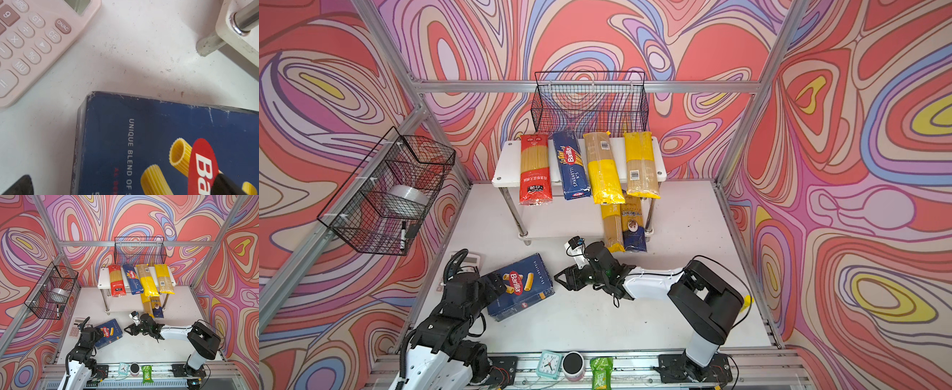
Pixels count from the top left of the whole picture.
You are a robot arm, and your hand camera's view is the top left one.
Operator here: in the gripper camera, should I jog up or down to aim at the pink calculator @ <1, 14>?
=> up
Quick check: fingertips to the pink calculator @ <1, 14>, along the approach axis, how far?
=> 124 mm
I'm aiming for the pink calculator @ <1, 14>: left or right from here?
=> left
